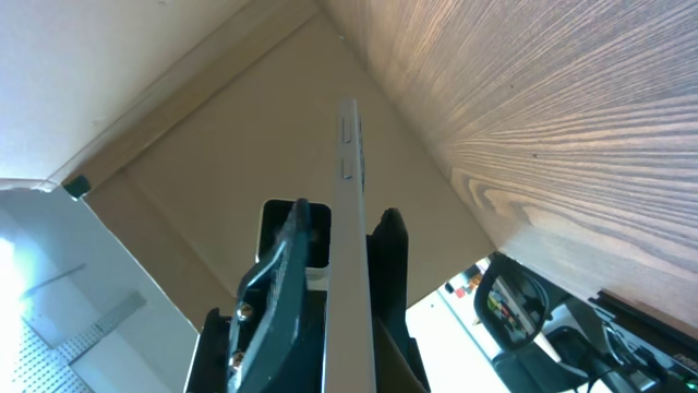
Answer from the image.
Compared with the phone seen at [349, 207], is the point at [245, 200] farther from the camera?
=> Yes.
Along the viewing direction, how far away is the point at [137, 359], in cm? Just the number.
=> 201.6
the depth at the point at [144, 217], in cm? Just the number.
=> 84.5
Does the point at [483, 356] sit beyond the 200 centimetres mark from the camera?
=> Yes.
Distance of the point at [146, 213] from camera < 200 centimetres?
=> Yes.
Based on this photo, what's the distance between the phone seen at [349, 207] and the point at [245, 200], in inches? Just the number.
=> 30.2
